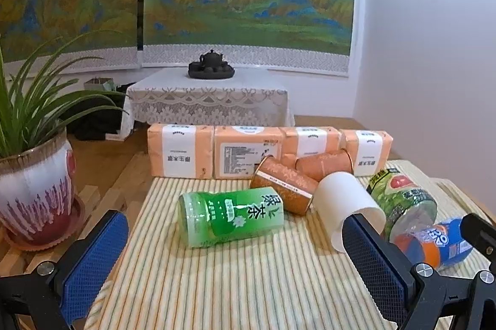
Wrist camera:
Input: If you rotated this photo by 180 degrees, would the potted plant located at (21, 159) be the lower of the two, compared with the smaller green bottle located at (212, 218)?
[A] yes [B] no
Output: A
Input: To bring the white paper cup horizontally closer to the potted plant, is moving it rightward in the image the wrong way?
[A] yes [B] no
Output: A
Input: Pushing the potted plant from its right side in the image, would it travel toward the middle or the edge of the photo?
[A] the edge [B] the middle
Output: A
Input: If this image were mirrored left-to-right, would the white paper cup then be to the right or left of the smaller green bottle located at (212, 218)?
[A] left [B] right
Output: A
